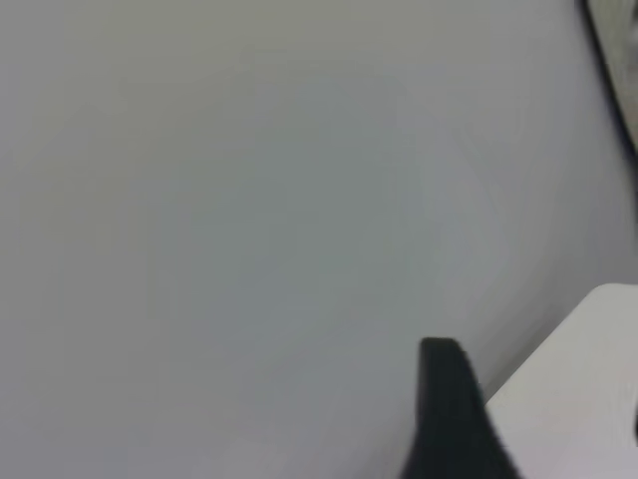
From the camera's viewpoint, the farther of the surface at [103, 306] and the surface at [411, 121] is the surface at [411, 121].
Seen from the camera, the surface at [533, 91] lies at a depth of 844 millimeters.
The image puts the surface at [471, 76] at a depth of 768 millimeters.
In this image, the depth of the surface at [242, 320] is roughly 642 millimeters.
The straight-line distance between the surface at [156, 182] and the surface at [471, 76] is 423 millimeters.
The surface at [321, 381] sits 721 millimeters from the camera.
